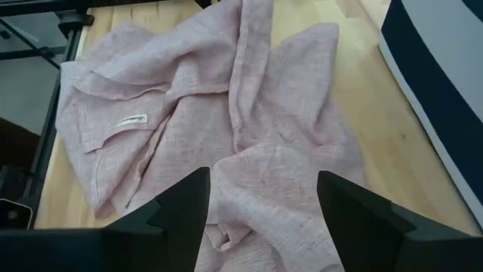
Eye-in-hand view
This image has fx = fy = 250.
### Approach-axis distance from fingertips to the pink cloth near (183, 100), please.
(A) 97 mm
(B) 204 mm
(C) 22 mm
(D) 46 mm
(B) 204 mm

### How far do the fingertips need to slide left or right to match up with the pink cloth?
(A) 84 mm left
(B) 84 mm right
(A) 84 mm left

